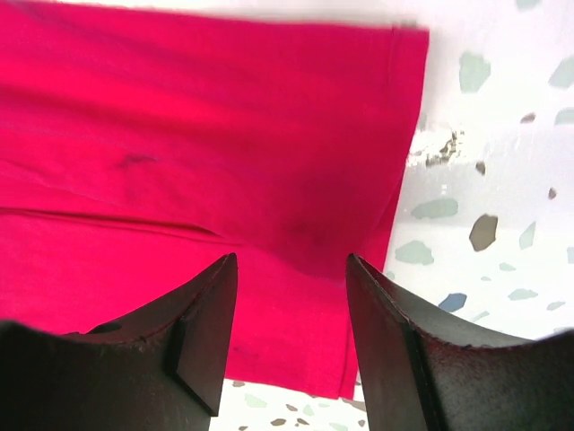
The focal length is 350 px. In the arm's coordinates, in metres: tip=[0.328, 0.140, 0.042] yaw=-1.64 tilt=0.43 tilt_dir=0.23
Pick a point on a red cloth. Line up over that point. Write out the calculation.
Red cloth: at (172, 141)
Spot straight below the gripper: (298, 234)
Gap right in the picture ≈ -0.057 m
Gap up in the picture ≈ 0.044 m
Picture right, in the arm's axes = (cos(yaw), sin(yaw)) = (cos(-1.64), sin(-1.64)) = (-0.069, -0.998)
Picture up, in the arm's axes = (-sin(yaw), cos(yaw)) = (0.998, -0.069)
Move = gap right × picture right + gap up × picture up = -0.057 × (-0.069, -0.998) + 0.044 × (0.998, -0.069) = (0.048, 0.054) m
Goal = tip + move = (0.328, 0.140) + (0.048, 0.054) = (0.376, 0.194) m
Distance to move = √(0.048² + 0.054²) = 0.072 m
Lined up already (within 0.02 m)? 0.072 ≥ 0.02, so no
